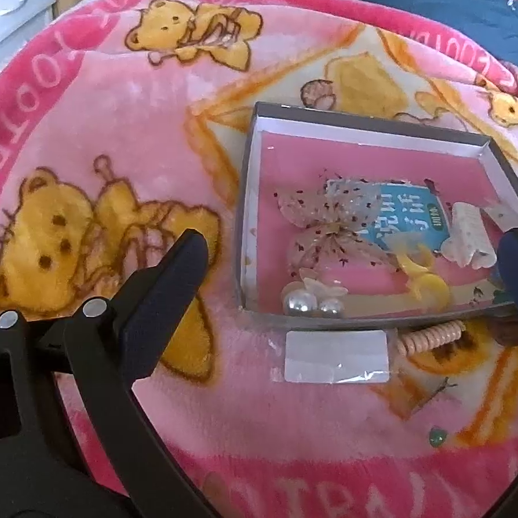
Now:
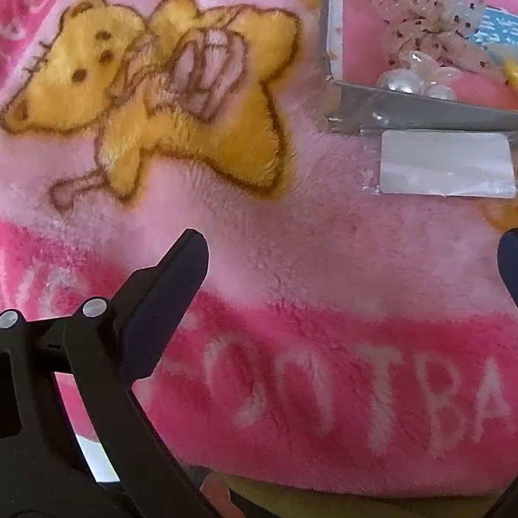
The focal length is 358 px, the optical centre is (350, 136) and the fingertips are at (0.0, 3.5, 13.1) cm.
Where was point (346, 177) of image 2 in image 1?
[261, 370]
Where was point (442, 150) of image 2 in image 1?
[333, 348]
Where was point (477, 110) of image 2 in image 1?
[358, 321]
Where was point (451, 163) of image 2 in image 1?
[339, 358]
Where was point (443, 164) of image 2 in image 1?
[334, 359]
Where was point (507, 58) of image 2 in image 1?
[398, 251]
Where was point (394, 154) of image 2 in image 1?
[296, 352]
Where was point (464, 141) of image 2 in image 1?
[350, 339]
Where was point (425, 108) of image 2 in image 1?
[317, 321]
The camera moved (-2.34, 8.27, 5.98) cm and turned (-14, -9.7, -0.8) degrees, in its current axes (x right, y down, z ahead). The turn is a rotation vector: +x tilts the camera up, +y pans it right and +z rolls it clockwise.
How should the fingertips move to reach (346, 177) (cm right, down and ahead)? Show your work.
In image 1: (261, 370)
Lens distortion: too large to triangulate
Estimated depth: about 18.3 cm
Right of the camera = (x - centre x) * depth / focal length = (346 - 350) * 18.3 / 358 = -0.2 cm
Down from the camera = (y - centre y) * depth / focal length = (177 - 136) * 18.3 / 358 = 2.1 cm
Offset = (right, down, depth) - fingertips = (-0.2, 2.1, 18.3) - (0.0, 3.5, 13.1) = (-0.2, -1.4, 5.2) cm
Would the fingertips close on that exact spot? no
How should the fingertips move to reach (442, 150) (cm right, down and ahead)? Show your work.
In image 1: (333, 348)
Lens distortion: too large to triangulate
Estimated depth: about 18.0 cm
Right of the camera = (x - centre x) * depth / focal length = (442 - 350) * 18.0 / 358 = 4.6 cm
Down from the camera = (y - centre y) * depth / focal length = (150 - 136) * 18.0 / 358 = 0.7 cm
Offset = (right, down, depth) - fingertips = (4.6, 0.7, 18.0) - (0.0, 3.5, 13.1) = (4.6, -2.8, 4.9) cm
Would the fingertips close on that exact spot? no
